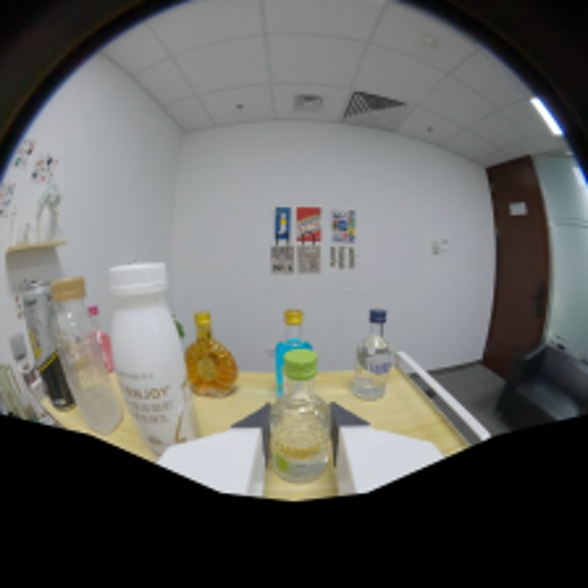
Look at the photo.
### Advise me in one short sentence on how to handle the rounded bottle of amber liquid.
Grip it gently but securely and keep it upright so it doesn't tip over or break.

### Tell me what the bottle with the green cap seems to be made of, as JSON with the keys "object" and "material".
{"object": "bottle with the green cap", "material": "glass"}

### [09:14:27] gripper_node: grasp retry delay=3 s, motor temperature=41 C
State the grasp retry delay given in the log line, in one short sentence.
The grasp retry delay is 3 s.

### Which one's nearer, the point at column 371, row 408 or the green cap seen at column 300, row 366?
the green cap seen at column 300, row 366

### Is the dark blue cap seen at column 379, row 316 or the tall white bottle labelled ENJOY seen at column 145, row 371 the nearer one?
the tall white bottle labelled ENJOY

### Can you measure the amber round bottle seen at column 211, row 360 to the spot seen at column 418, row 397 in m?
0.234 meters

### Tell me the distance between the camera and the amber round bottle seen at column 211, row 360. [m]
0.223 meters

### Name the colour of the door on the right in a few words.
Dark reddish brown.

